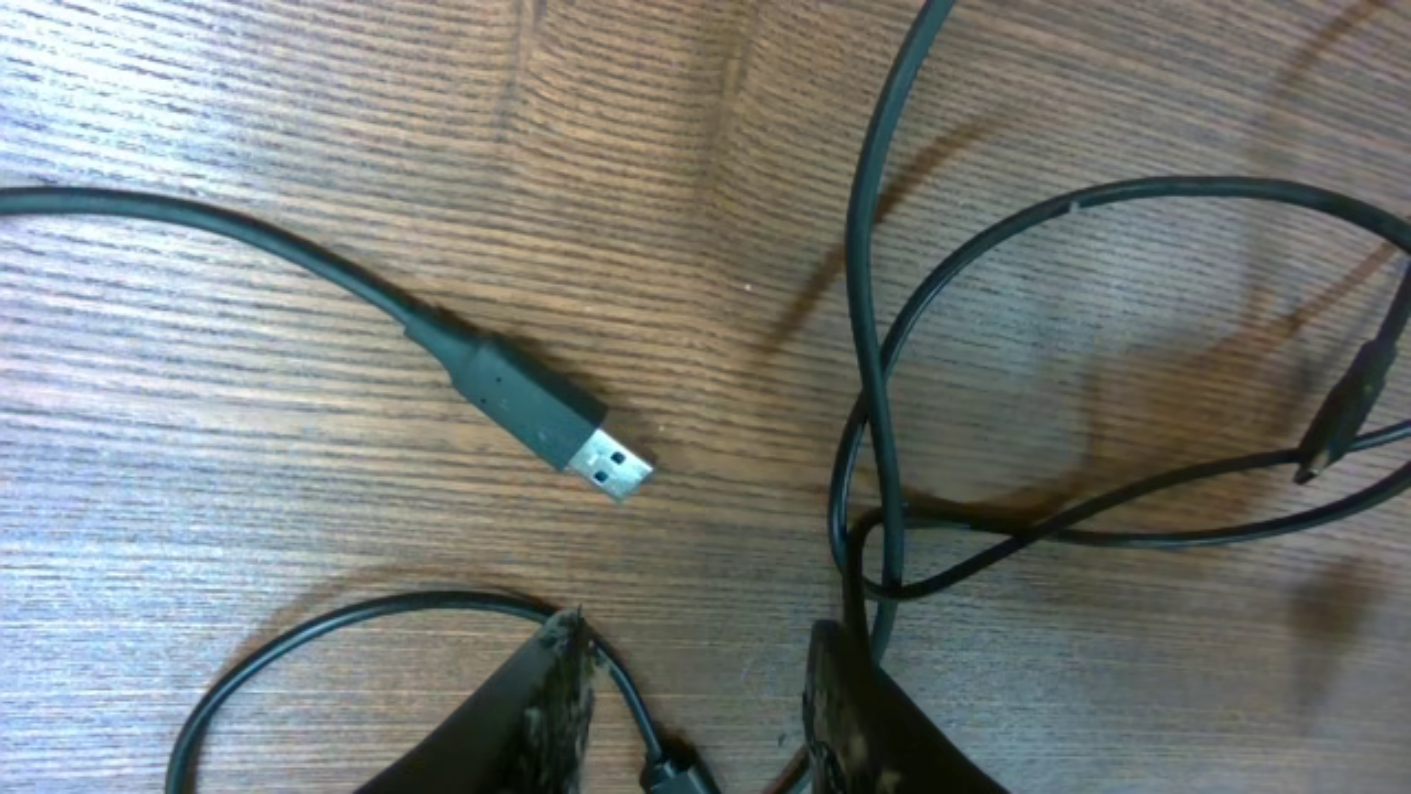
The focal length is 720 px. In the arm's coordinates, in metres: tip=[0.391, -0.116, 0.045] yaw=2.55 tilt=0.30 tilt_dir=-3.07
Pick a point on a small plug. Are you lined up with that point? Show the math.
Small plug: pixel (1345, 409)
Going straight down, the gripper lands at: (638, 489)
Offset right in the image ≈ 0.168 m
Offset up in the image ≈ 0.012 m
Image right, in the arm's axes = (cos(yaw), sin(yaw)) = (cos(2.55), sin(2.55)) = (-0.830, 0.558)
Image up, in the arm's axes = (-sin(yaw), cos(yaw)) = (-0.558, -0.830)
Move = offset right * image right + offset up * image up = 0.168 * (-0.830, 0.558) + 0.012 * (-0.558, -0.830) = (-0.146, 0.084) m
Target = tip + move = (0.391, -0.116) + (-0.146, 0.084) = (0.245, -0.032) m
Length of the move = sqrt((-0.146)^2 + 0.084^2) = 0.168 m
Lined up (within 0.02 m)? 0.168 >= 0.02, so no
